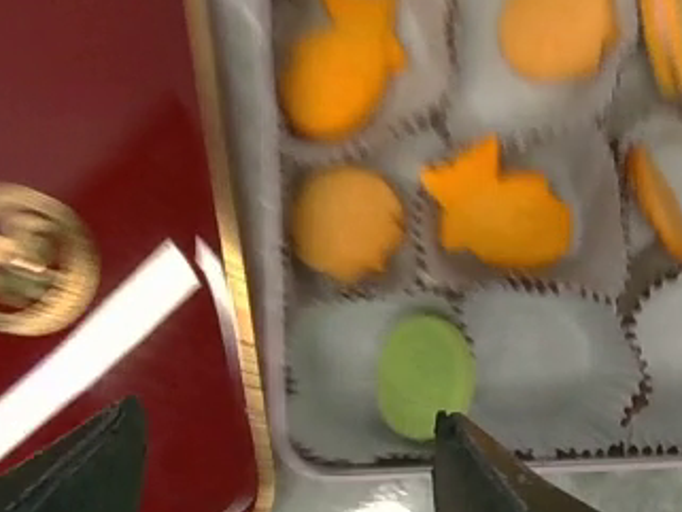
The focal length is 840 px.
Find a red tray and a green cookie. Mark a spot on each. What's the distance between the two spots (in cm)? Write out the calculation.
Red tray: at (5, 185), depth ≈ 31.6 cm
Green cookie: at (423, 377), depth ≈ 29.5 cm
Difference in the image plane ≈ 17.2 cm
Depth difference = 31.6 − 29.5 = 2.1 cm
Distance = √(difference in the image plane² + depth difference²) = √(17.2² + 2.1²) = 17.3 cm
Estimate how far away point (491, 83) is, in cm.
29.7
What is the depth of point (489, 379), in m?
0.293
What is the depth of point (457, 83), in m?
0.296
